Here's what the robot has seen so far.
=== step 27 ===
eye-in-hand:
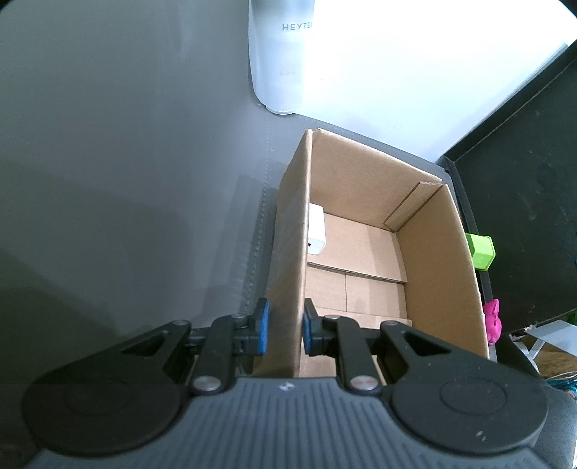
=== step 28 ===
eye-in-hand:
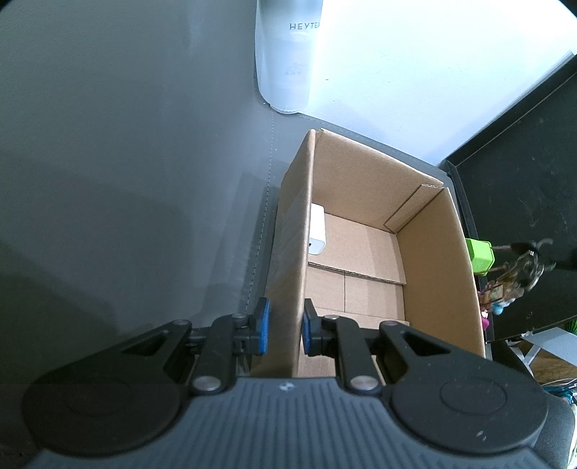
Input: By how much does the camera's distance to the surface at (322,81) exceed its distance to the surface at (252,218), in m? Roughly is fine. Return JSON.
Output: {"value_m": 0.07}
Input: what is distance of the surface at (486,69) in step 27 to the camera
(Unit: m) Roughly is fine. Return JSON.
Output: {"value_m": 0.22}
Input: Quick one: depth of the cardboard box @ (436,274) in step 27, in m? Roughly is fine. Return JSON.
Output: {"value_m": 0.20}
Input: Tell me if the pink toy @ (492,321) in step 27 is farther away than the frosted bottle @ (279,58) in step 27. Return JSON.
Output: {"value": true}
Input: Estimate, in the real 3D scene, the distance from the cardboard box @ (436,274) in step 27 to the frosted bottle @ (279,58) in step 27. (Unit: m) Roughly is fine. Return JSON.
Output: {"value_m": 0.24}
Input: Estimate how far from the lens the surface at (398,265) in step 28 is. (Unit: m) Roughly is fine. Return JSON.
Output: {"value_m": 0.24}
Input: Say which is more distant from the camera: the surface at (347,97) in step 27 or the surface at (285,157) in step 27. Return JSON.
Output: {"value": "surface at (347,97) in step 27"}
